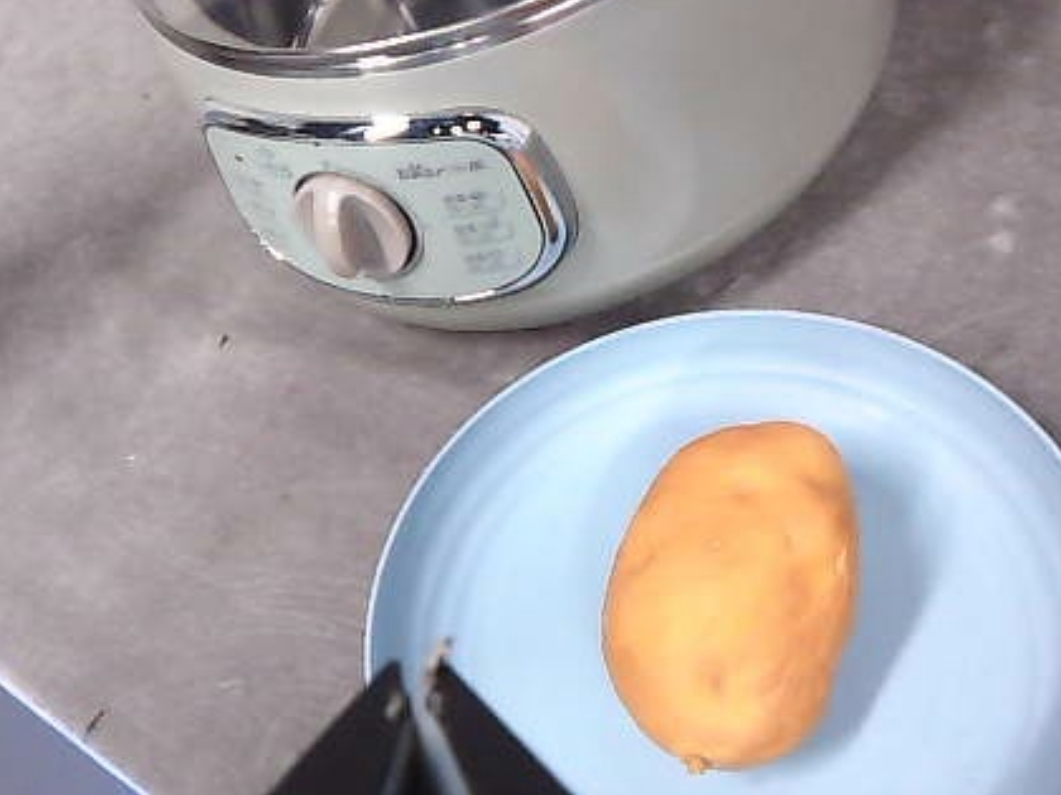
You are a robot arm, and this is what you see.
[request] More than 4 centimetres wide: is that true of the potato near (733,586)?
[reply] Yep
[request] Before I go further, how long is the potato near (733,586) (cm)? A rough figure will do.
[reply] ~9 centimetres
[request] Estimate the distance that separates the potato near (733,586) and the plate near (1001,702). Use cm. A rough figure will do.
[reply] ~8 centimetres
